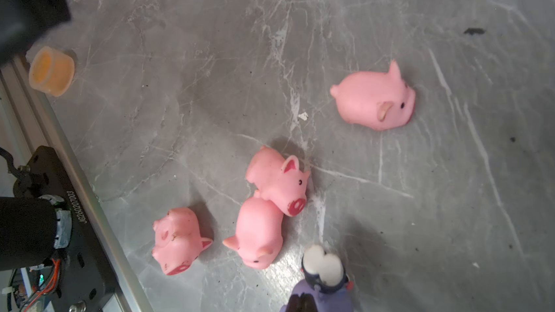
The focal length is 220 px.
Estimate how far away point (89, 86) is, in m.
0.258
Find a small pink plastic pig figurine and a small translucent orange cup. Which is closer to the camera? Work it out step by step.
Small pink plastic pig figurine: pixel (374, 97), depth ≈ 12.5 cm
Small translucent orange cup: pixel (51, 71), depth ≈ 26.1 cm
Compare the depths: 12.5 < 26.1
Answer: small pink plastic pig figurine
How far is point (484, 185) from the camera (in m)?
0.125
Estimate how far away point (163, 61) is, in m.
0.223
